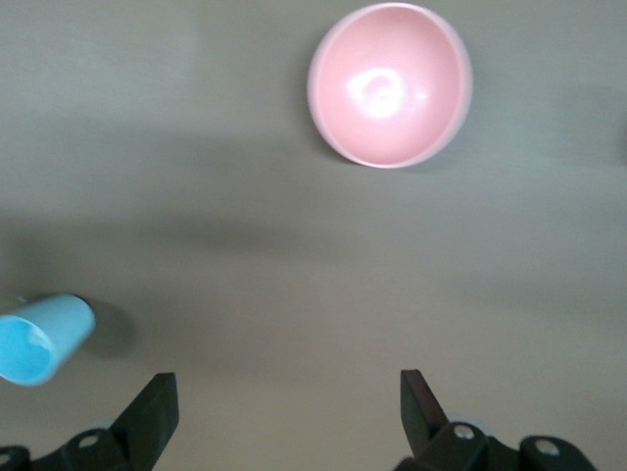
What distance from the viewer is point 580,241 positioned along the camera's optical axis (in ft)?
1.306

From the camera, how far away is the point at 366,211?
0.406 meters

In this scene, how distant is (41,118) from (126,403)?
0.361 metres

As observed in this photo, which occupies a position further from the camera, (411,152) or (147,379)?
(147,379)

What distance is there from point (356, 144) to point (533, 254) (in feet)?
0.744

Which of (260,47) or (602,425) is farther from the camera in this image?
(602,425)

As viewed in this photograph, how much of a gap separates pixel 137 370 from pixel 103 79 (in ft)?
1.129

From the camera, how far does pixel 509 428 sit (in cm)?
46.3

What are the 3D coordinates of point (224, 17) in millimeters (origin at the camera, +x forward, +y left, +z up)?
(365, 89, 213)

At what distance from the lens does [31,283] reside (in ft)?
1.498

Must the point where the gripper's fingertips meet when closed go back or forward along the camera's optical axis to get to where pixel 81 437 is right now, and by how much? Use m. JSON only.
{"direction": "back", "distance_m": 0.061}

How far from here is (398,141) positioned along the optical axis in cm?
36.4

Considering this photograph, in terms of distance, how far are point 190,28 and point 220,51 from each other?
36 mm

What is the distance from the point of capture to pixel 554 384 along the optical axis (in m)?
0.443

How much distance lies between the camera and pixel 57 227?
0.435 m

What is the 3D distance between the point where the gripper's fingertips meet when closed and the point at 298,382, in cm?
32.6

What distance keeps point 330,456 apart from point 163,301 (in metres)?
0.295

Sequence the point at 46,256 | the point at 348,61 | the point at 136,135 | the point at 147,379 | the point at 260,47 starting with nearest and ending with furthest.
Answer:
the point at 348,61 < the point at 260,47 < the point at 136,135 < the point at 46,256 < the point at 147,379

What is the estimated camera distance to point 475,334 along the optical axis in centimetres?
43.3

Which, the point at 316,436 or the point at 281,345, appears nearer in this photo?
the point at 281,345

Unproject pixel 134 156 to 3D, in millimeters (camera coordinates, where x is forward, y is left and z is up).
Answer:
(408, 196, 87)

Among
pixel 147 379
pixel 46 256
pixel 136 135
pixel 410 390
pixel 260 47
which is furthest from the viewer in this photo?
pixel 147 379

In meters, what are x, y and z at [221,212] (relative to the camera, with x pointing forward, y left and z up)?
(0.417, 0.103, 0.027)

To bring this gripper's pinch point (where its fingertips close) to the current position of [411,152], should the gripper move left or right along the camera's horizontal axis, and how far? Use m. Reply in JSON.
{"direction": "right", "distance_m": 0.099}

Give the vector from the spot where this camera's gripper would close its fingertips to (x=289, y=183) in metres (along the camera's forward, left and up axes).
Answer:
(0.239, 0.017, 0.117)

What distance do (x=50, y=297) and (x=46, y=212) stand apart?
0.349ft

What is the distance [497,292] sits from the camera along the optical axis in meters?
0.419
